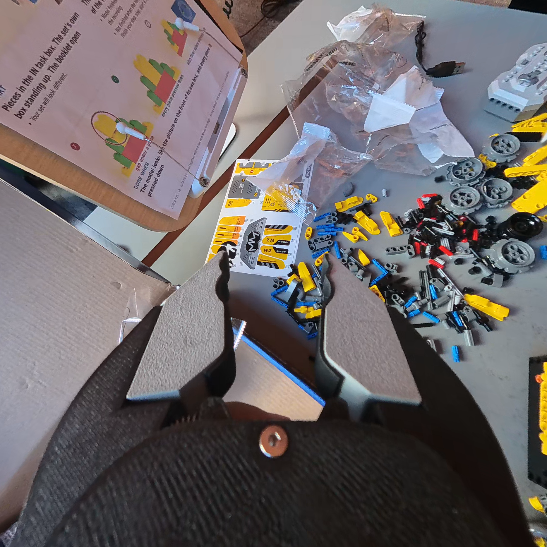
Q: Determine whether the point at <133, 377> is positioned at a distance of less than 0.1 metres from the camera. (Y/N)
A: Y
Q: Range to the grey hub block at <524, 83>? Tell me briefly.
A: Roughly 0.286 metres from the viewpoint.
Q: How far from the camera would you say the wooden board at <149, 217> is? Tell me briefly.
A: Roughly 0.259 metres from the viewpoint.
Q: Checking: how far is the yellow-and-grey sticker sheet at <257, 220> from my camera right now? Answer in a sentence.
A: The depth is 0.346 metres.
Q: Estimate depth: the point at <483, 142>. Tell me briefly.
A: Around 0.312 metres.
Q: Determine whether the point at <364, 121> is located at a distance greater than 0.6 metres from the camera. (Y/N)
A: N
Q: How far from the camera would you say the point at <104, 38> is? Tell me briefly.
A: Roughly 0.234 metres.
Q: is the point at <244, 361> more distant from the lens than the point at <416, 450>
(Y/N)
A: Y
